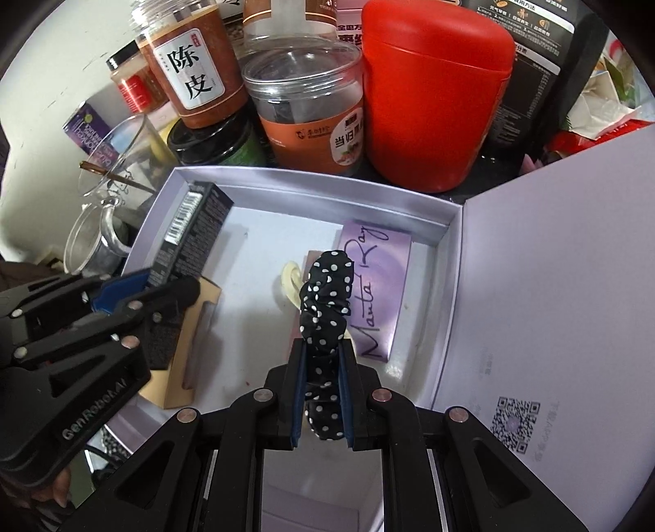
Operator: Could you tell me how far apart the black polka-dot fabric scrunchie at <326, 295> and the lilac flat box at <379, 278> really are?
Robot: 5.9 cm
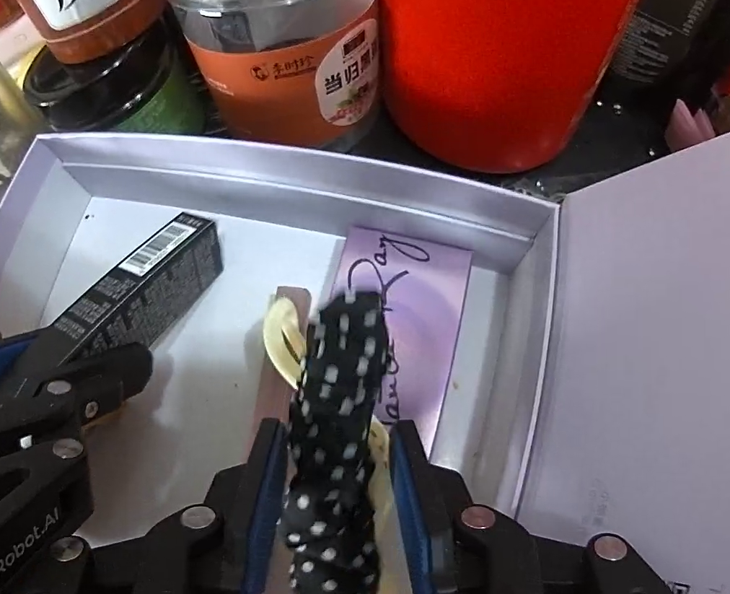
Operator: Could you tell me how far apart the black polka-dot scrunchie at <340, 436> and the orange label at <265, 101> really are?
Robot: 12.9 cm
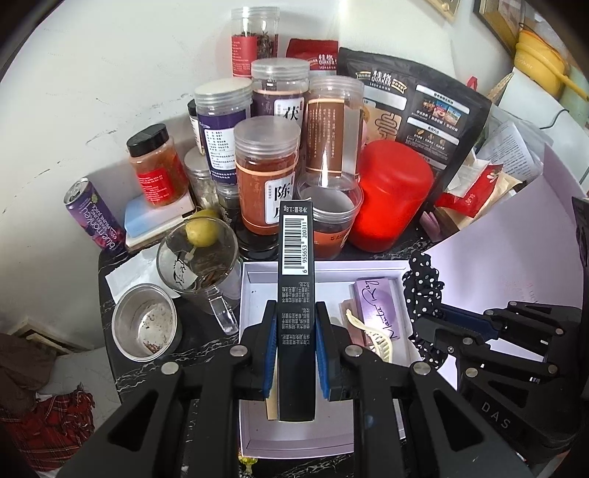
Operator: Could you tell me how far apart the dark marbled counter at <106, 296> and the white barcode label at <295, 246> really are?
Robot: 35.6 cm
